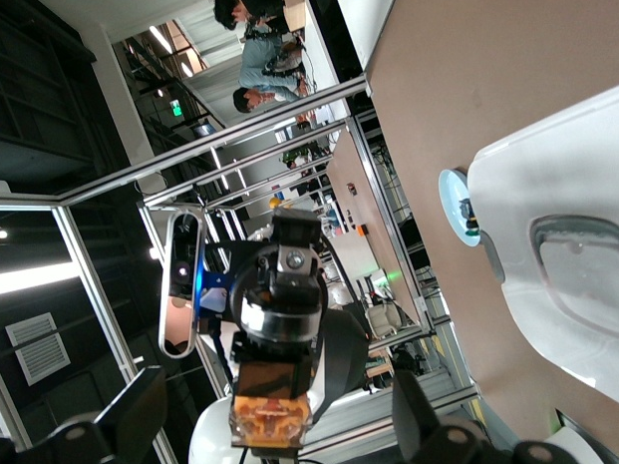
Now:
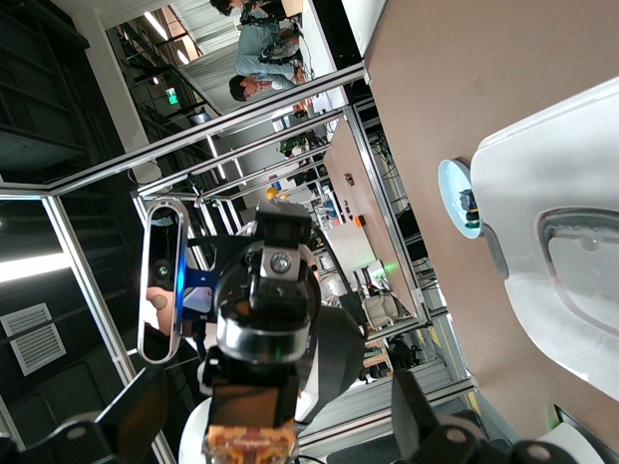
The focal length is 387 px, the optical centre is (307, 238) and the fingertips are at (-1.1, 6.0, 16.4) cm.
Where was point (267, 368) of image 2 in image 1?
[285, 346]
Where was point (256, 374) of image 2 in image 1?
[275, 352]
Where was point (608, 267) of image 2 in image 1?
[593, 269]
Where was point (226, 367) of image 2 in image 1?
[249, 348]
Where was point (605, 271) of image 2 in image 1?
[590, 273]
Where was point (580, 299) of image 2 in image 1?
[570, 300]
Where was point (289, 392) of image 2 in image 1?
[303, 369]
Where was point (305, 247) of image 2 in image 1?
[313, 250]
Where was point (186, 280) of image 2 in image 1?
[203, 282]
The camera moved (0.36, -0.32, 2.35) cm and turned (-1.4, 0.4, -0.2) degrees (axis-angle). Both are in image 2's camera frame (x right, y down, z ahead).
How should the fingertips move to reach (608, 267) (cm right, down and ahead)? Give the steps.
Match in image 1: (593, 269)
Lens distortion: small
Corrected for the turn = (593, 269) rotated by (1.4, -0.4, 0.2) degrees = (588, 260)
Disparity in x = 588 - 608 = -20 px
Pixels from centre = 588 - 307 = 281 px
Depth = (focal length * move right - pixels from centre * move ahead) / disparity = (387 * 0.36 - 281 * 2.35) / (-20) = (139.32 - 660.35) / (-20) = -521.03 / (-20) = 26.1 cm
Right of the camera ~ 20.6 cm
Down from the camera ~ 2.0 cm
From the fingertips = (right, down, depth) - fingertips = (20.6, 2.0, 26.1) - (-1.1, 6.0, 16.4) = (21.7, -4.0, 9.7) cm
Would closing now pinch that exact spot? no
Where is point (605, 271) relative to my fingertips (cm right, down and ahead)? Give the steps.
Match in image 1: (590, 273)
Lens distortion: small
Corrected for the turn = (590, 273) rotated by (1.4, -0.4, 0.2) degrees = (585, 264)
Disparity in x = 585 - 605 = -20 px
Pixels from centre = 585 - 307 = 278 px
Depth = (focal length * move right - pixels from centre * move ahead) / disparity = (387 * 0.36 - 278 * 2.35) / (-20) = (139.32 - 653.3) / (-20) = -513.98 / (-20) = 25.7 cm
Right of the camera ~ 20.1 cm
Down from the camera ~ 2.3 cm
From the fingertips = (right, down, depth) - fingertips = (20.1, 2.3, 25.7) - (-1.1, 6.0, 16.4) = (21.2, -3.7, 9.3) cm
Would closing now pinch that exact spot? no
